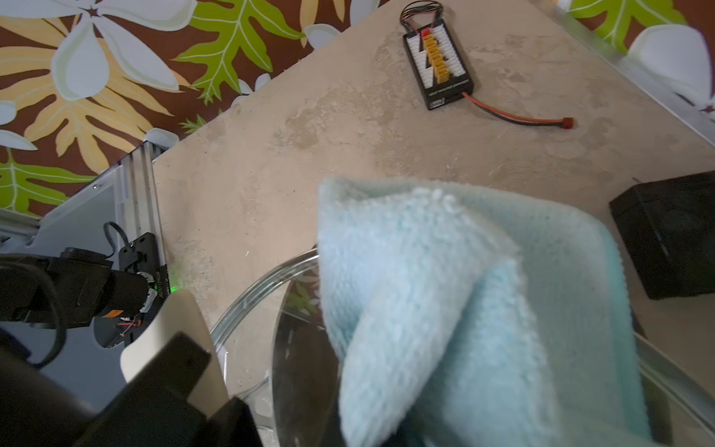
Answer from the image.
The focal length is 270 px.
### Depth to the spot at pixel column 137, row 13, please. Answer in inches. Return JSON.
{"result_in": 16.0}

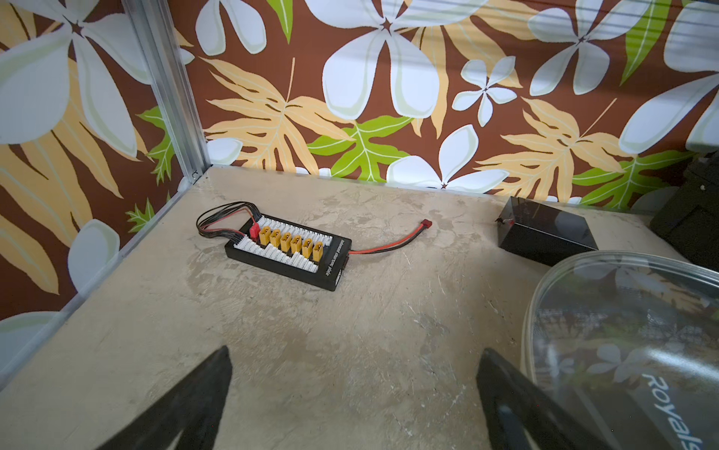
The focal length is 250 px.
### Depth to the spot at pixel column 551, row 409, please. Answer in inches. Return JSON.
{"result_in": 2.4}

